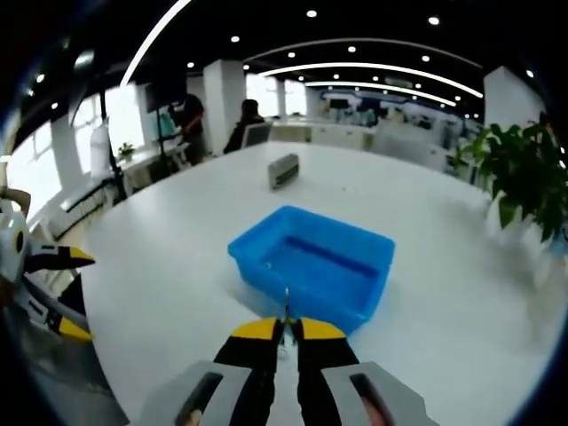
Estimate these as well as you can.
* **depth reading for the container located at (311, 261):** 0.257 metres.
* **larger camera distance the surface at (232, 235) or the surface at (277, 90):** The surface at (277, 90).
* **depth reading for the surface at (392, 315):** 0.176 metres.
